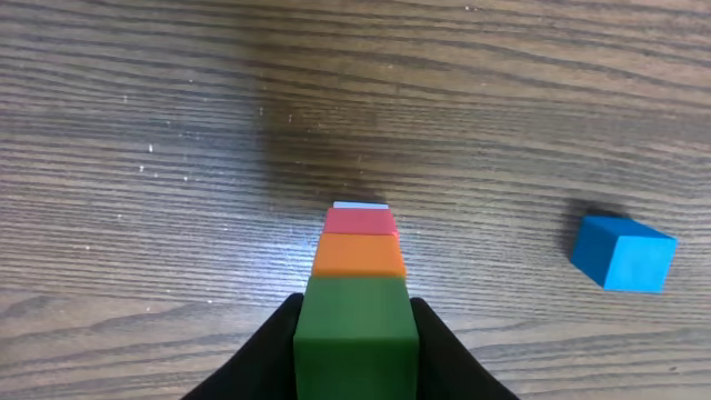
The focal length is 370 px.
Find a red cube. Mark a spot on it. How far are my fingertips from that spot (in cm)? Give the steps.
Where the fingertips would meet: pixel (354, 315), depth ~ 9.9 cm
Red cube: pixel (360, 220), depth ~ 13.1 cm
Forward = object depth - fingertip depth = 13.1 - 9.9 = 3.2 cm
Right of the fingertips ~ 0.2 cm
Down from the fingertips ~ -2.5 cm
Total distance = sqrt(forward**2 + right**2 + down**2) = sqrt(3.2**2 + 0.2**2 + (-2.5)**2) = 4.1 cm
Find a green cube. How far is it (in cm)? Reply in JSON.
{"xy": [356, 347], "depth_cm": 7.3}
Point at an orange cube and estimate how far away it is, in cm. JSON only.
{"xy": [360, 256], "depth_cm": 10.5}
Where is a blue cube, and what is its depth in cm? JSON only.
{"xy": [624, 252], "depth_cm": 15.4}
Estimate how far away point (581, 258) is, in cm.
17.5
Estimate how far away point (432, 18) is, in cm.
15.1
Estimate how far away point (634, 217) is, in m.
0.177
